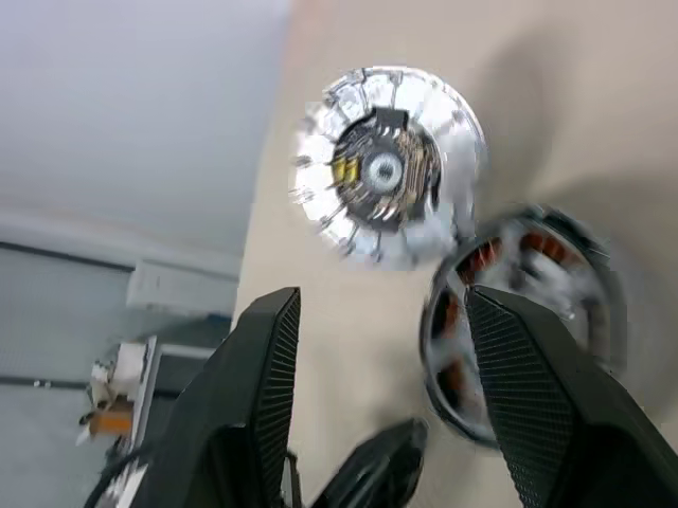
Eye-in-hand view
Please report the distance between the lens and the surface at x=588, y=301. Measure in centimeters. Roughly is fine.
13 centimeters
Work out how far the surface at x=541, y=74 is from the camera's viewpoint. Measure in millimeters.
191 millimeters
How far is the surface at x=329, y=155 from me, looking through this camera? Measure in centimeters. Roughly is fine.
18 centimeters
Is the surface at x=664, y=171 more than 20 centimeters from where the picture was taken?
no
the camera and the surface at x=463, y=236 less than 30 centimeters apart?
yes
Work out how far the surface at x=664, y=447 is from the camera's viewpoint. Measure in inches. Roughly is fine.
2 inches
